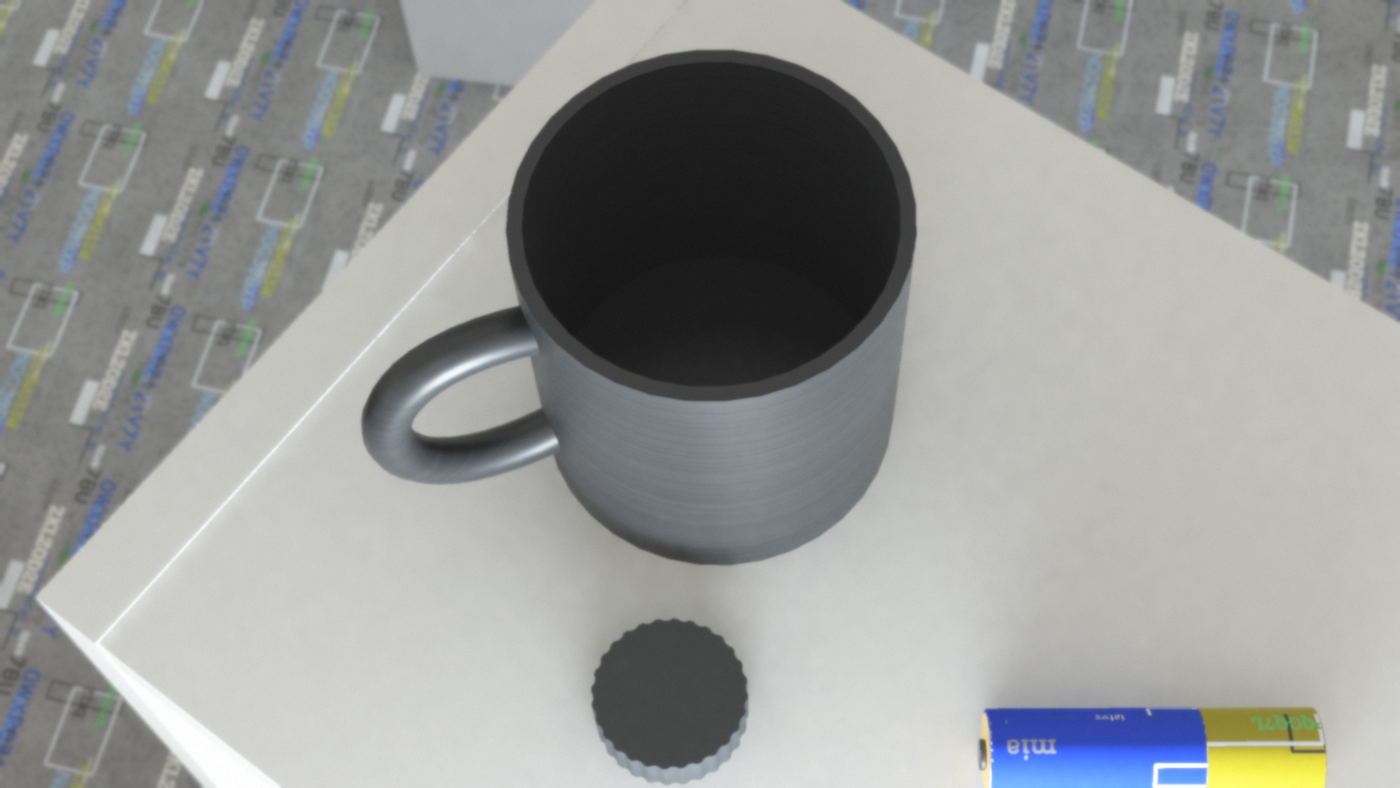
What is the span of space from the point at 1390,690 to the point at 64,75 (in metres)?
2.02

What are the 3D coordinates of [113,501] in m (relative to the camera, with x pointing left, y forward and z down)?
(0.569, 1.991, 0.104)

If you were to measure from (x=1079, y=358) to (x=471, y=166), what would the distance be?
0.486 feet

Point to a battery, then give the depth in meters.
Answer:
[1152,747], 0.398 meters

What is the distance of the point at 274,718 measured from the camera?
425 millimetres

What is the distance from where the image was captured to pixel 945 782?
1.360 ft

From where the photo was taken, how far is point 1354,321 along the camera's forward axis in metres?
0.46

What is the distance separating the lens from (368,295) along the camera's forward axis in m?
0.47

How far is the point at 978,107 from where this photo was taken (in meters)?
0.49

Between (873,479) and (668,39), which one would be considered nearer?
(873,479)

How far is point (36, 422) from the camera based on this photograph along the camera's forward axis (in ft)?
6.66

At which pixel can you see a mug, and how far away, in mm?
(689, 284), 463 mm

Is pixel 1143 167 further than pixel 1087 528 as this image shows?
Yes

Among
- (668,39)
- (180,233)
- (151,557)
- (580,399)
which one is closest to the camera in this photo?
(580,399)

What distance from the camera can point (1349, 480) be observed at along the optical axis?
17.39 inches

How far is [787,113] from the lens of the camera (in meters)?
0.41

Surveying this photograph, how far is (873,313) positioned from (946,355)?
8.8 cm

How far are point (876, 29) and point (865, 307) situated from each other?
0.288 ft

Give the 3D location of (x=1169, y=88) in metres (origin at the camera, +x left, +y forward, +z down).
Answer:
(-0.497, 2.170, -0.323)
